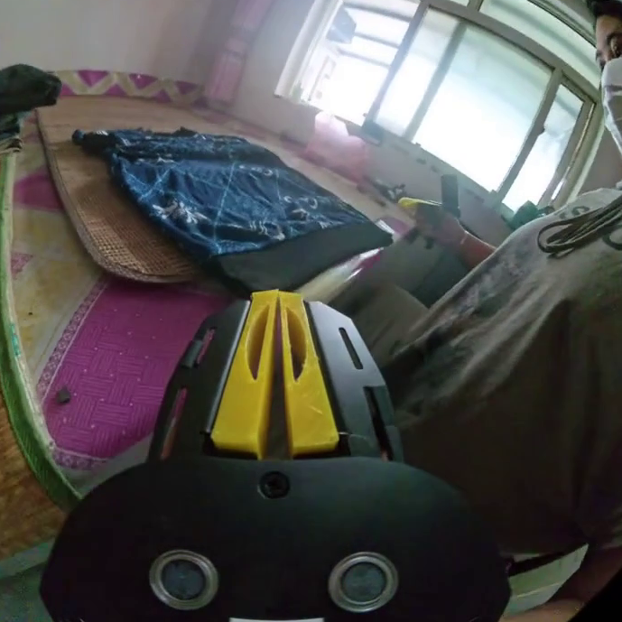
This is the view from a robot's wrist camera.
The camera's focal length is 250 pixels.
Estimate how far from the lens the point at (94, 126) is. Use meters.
I'd estimate 0.561 m.
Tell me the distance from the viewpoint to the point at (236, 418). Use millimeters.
It's about 67 mm away.
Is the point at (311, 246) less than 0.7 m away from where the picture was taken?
Yes.
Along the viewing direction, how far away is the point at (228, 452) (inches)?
About 2.4 in.
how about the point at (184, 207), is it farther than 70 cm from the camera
No.
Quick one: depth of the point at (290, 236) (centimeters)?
Approximately 47.0 cm.
